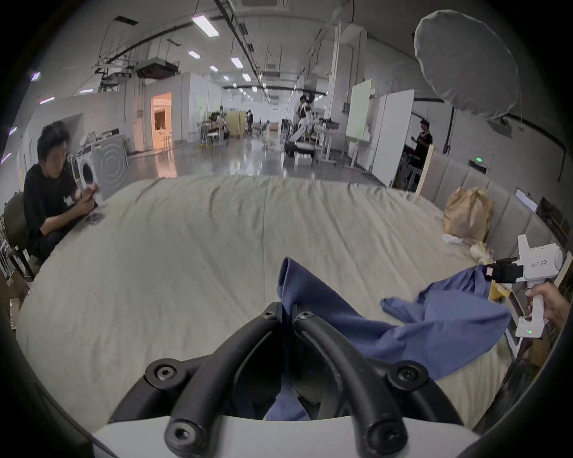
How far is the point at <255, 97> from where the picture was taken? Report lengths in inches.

211.9 in

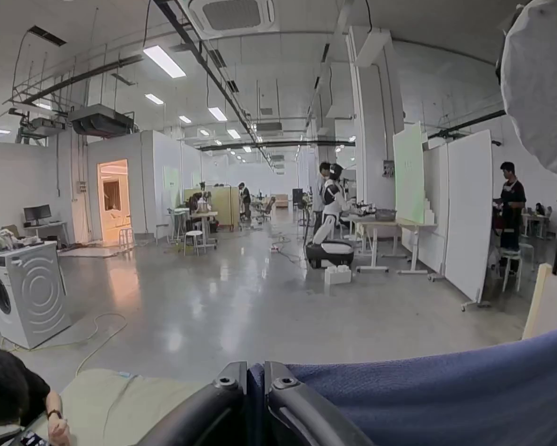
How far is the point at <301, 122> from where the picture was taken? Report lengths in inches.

295.4 in

